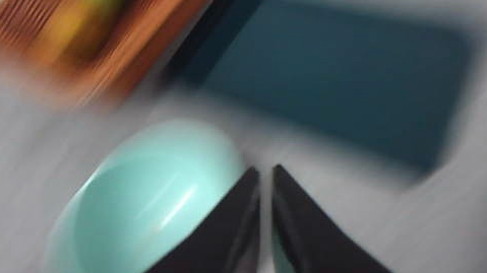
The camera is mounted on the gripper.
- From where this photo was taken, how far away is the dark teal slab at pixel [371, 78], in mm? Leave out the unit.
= 405
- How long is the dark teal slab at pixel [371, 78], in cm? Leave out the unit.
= 26.5
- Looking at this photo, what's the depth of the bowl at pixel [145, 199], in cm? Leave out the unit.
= 35.3
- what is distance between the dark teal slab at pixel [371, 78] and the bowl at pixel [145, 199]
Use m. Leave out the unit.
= 0.214
